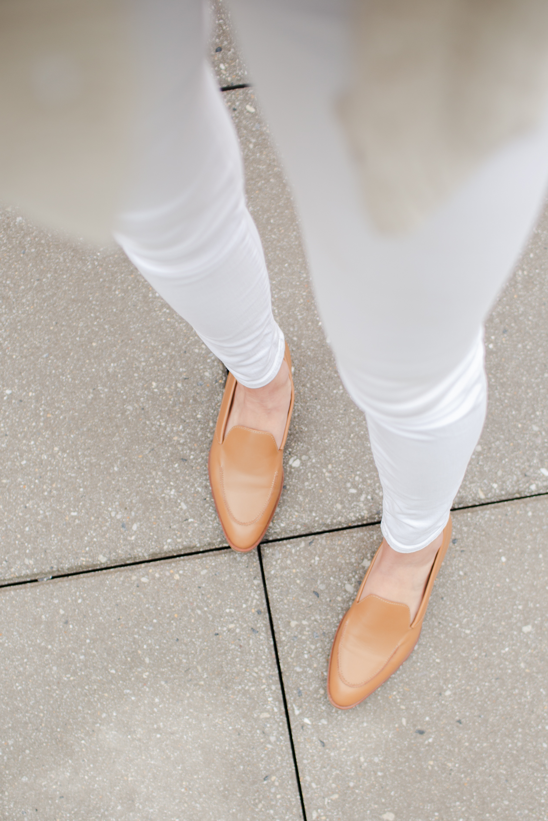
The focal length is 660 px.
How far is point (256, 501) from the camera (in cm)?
73.8
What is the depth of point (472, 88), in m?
0.31
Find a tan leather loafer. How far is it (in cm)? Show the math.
Location: (245, 474)
Opposite edges: (242, 551), (285, 345)
Apparent span = sqrt((285 - 242)^2 + (551 - 345)^2) = 210 px
Actual span: about 23.5 cm
Depth = focal length * actual span / apparent span = 660 * 23.5 / 210 = 73.9 cm
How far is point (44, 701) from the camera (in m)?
0.74
